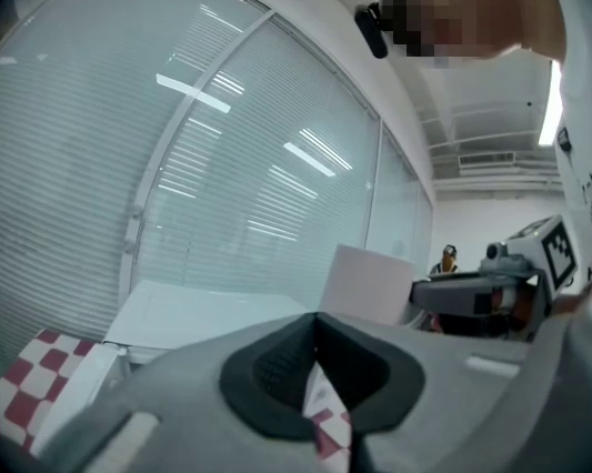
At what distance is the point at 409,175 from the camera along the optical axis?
1700mm

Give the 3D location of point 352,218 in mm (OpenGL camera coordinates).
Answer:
(355, 115, -1010)

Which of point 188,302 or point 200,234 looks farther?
point 200,234

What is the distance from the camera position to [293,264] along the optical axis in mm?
752

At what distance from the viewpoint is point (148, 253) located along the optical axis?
415 mm

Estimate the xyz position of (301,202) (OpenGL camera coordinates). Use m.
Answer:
(0.025, 0.157, -0.762)

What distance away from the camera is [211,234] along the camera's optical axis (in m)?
0.53

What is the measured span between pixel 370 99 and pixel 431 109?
1809 millimetres

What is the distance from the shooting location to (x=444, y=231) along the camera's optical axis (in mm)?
2463

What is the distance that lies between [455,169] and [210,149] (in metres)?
4.01

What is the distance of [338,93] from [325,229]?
0.94 m

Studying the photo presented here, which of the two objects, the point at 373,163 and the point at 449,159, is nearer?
the point at 373,163

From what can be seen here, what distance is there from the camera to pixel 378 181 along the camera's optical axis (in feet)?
3.96

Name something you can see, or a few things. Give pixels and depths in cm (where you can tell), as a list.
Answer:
- person [449,260]: 173.5 cm
- cup [369,283]

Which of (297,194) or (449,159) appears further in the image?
(449,159)

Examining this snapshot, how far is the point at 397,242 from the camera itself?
1492 mm

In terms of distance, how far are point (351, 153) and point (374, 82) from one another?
103.1 centimetres

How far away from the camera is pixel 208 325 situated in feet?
1.02
